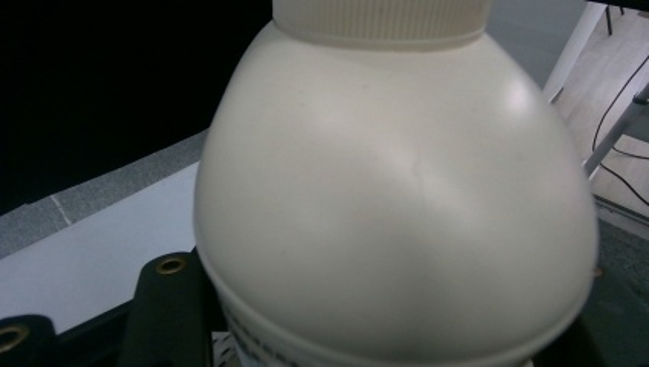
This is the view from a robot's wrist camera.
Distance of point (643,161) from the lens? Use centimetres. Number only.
145
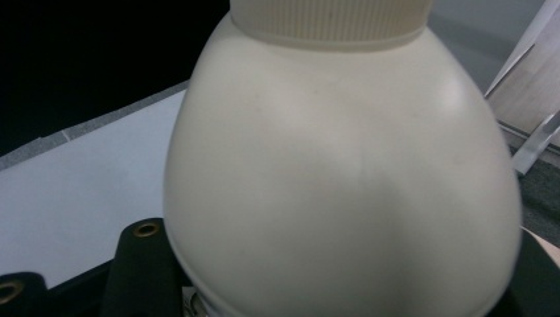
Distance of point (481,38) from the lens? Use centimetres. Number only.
116
